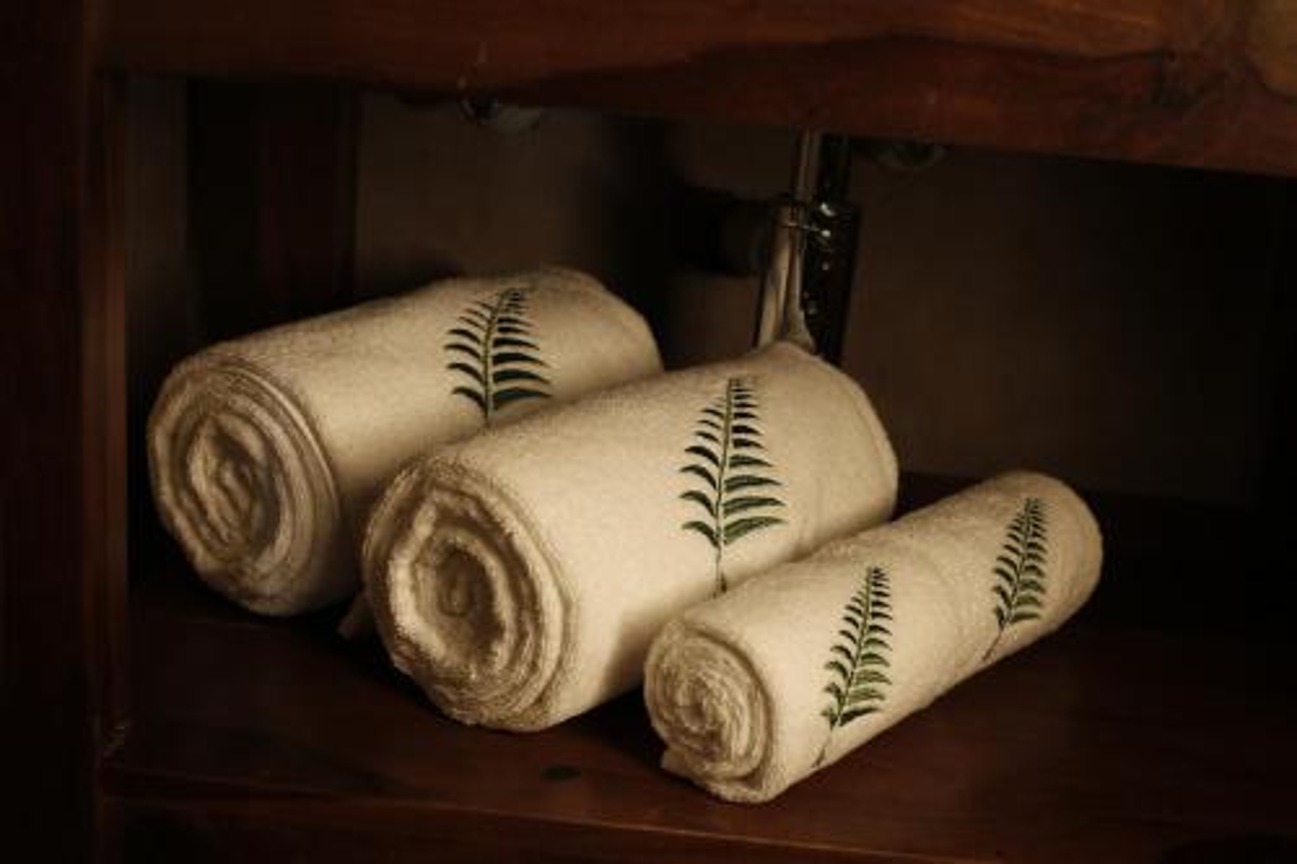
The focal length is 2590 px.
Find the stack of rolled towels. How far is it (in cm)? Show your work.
Position in the image: (608, 520)
Edge pixels: (156, 419), (1059, 621)
Apparent span = √((1059 − 156)² + (621 − 419)²) = 925 px
True span ≈ 48.0 cm
Distance from the camera = focal length × true span ÷ apparent span = 2590 × 48.0 ÷ 925 = 134.4 cm
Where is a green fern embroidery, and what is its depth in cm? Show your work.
Position in the image: (730, 473)
Edge pixels: (722, 590), (732, 380)
Apparent span = √((732 − 722)² + (590 − 380)²) = 210 px
True span ≈ 11.0 cm
Distance from the camera = focal length × true span ÷ apparent span = 2590 × 11.0 ÷ 210 = 135.7 cm
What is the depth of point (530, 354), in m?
1.46
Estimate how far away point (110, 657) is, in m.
1.26
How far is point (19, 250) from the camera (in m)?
1.19
